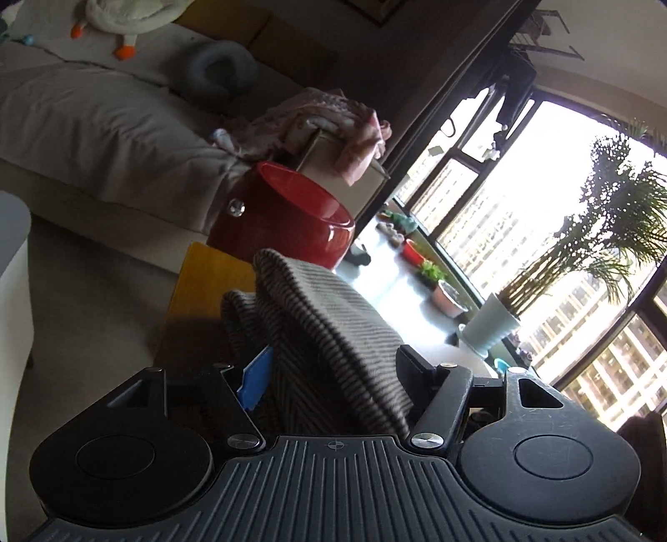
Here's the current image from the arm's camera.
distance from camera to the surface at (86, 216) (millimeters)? 671 mm
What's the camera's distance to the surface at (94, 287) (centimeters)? 67.7 cm
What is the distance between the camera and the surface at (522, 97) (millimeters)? 2101 mm
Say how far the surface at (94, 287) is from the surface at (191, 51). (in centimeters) 96.7 cm
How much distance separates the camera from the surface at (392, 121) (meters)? 1.007 m
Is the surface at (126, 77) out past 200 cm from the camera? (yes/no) no
